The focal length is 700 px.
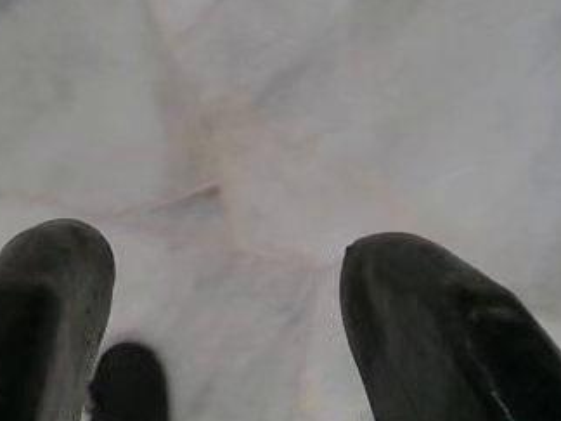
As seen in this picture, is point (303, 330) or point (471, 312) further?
point (303, 330)

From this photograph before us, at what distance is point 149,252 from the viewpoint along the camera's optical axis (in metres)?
0.659

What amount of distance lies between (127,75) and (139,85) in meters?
0.016

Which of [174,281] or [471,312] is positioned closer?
[471,312]

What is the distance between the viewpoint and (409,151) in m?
0.688

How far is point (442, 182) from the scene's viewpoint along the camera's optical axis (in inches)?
27.06

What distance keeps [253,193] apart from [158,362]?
0.185 m

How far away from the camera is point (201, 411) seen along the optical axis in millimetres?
649

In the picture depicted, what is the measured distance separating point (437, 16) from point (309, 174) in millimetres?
202

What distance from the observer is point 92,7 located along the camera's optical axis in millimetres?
679

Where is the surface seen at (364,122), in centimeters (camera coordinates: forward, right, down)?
(68.7, 7.9, -8.5)

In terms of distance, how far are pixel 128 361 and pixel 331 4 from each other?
39.8cm

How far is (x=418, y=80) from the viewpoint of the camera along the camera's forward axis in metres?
0.695

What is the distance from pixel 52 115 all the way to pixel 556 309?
51.6 centimetres

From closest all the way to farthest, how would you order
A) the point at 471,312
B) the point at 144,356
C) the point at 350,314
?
the point at 471,312 → the point at 350,314 → the point at 144,356

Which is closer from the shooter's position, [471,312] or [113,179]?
[471,312]

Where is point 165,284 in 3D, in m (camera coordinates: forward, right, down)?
(0.657, -0.111, 0.072)

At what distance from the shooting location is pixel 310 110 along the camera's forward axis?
68.5 centimetres

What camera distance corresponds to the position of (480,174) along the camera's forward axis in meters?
0.691

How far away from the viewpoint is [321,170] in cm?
67.9

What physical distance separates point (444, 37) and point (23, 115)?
1.380ft

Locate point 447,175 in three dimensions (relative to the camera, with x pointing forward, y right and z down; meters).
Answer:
(0.689, 0.158, -0.033)

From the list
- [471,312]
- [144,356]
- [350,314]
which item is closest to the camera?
[471,312]
